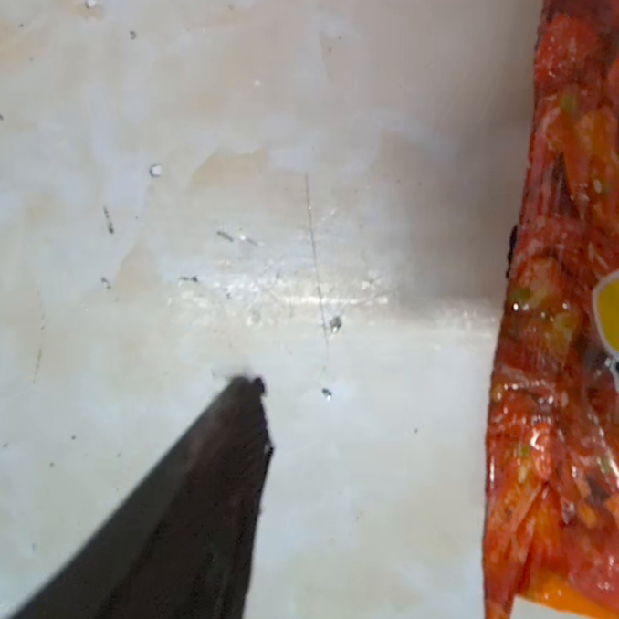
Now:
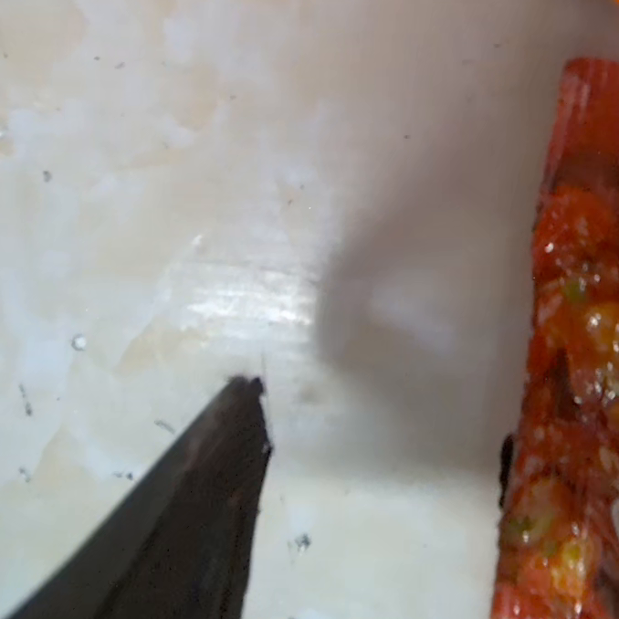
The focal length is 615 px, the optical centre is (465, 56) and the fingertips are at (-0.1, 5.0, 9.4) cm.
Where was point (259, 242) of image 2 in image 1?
[305, 82]
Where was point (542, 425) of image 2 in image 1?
[543, 216]
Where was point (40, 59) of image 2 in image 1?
out of view
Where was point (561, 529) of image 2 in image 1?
[555, 304]
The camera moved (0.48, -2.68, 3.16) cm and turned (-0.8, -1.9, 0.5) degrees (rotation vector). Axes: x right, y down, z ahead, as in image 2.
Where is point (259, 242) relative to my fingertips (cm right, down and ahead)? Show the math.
Same point in image 1: (305, 82)
Lens distortion: small
Corrected for the turn = (305, 82) rotated by (0.8, 1.9, -0.5) degrees = (327, 75)
Disparity in y = 75 − 242 = -167 px
Pixels from centre = 75 − 56 = 19 px
Depth = (focal length × move down − pixels from centre × move ahead) / disparity = (615 × (-2.68) − 19 × 3.16) / (-167) = (-1648.2 − 60.04) / (-167) = -1708.24 / (-167) = 10.2 cm
Right of the camera ≈ -3.4 cm
Down from the camera ≈ 2.9 cm
From the fingertips = (right, down, depth) − fingertips = (-3.4, 2.9, 10.2) − (-0.1, 5.0, 9.4) = (-3.3, -2.1, 0.8) cm
Between the fingers? no
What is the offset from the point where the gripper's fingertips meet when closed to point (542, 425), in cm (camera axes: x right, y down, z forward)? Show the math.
Same point in image 1: (543, 216)
Lens distortion: small
Corrected for the turn = (543, 216) rotated by (0.8, 1.9, -0.5) degrees = (565, 207)
Disparity in y = 207 − 425 = -218 px
Pixels from centre = 207 − 56 = 151 px
Depth = (focal length × move down − pixels from centre × move ahead) / disparity = (615 × (-2.68) − 151 × 3.16) / (-218) = (-1648.2 − 477.16) / (-218) = -2125.36 / (-218) = 9.7 cm
Right of the camera ≈ 1.2 cm
Down from the camera ≈ 5.5 cm
From the fingertips = (right, down, depth) − fingertips = (1.2, 5.5, 9.7) − (-0.1, 5.0, 9.4) = (1.3, 0.5, 0.3) cm
Between the fingers? yes
